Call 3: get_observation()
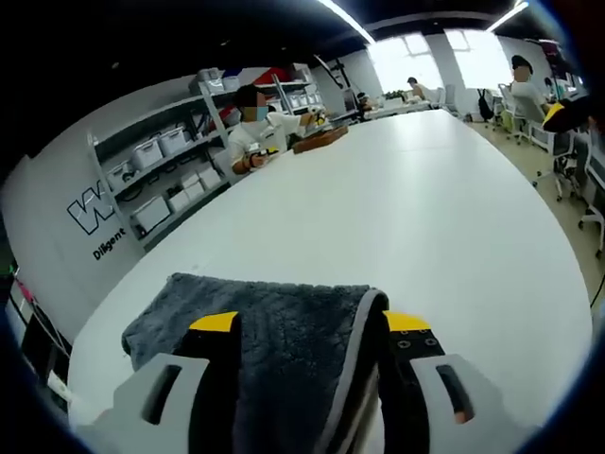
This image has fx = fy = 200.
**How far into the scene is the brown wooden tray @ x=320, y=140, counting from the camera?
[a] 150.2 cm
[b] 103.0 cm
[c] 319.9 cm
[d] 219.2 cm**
[b]

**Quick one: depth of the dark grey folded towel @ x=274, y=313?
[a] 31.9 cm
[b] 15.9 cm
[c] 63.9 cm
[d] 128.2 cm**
[b]

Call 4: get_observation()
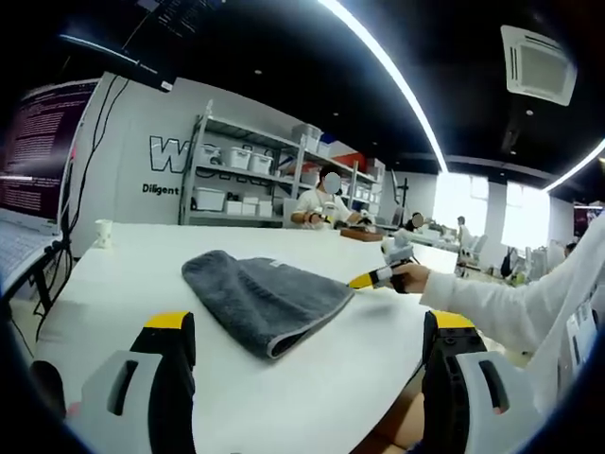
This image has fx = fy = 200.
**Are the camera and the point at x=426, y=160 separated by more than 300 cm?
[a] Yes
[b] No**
[a]

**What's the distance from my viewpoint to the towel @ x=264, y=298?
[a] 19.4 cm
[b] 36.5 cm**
[b]

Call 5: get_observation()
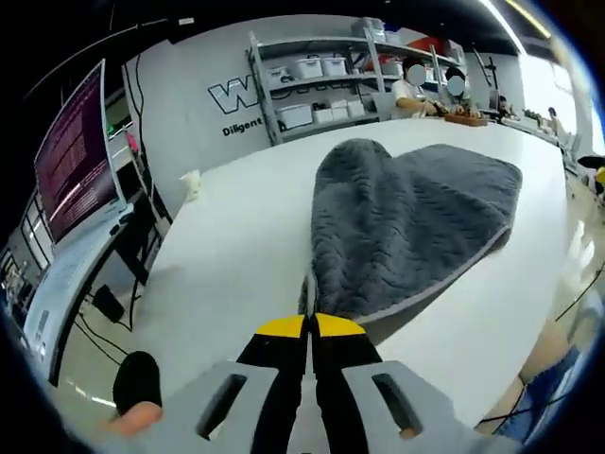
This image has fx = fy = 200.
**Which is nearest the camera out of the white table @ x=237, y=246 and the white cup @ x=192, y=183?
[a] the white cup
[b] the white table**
[b]

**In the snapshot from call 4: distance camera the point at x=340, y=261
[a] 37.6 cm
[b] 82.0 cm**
[b]

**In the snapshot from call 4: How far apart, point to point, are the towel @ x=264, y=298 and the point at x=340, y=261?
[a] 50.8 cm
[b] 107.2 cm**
[a]

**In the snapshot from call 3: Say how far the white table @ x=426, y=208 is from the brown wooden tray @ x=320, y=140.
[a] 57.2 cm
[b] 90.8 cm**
[b]

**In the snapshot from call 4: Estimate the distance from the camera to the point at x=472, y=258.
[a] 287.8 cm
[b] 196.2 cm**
[a]

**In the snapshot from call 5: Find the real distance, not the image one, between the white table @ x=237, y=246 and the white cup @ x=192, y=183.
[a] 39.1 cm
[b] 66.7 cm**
[a]

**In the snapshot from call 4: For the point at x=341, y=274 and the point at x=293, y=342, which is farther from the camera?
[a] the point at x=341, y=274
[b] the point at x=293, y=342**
[a]

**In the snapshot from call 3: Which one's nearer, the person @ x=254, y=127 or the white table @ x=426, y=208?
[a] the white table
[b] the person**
[a]

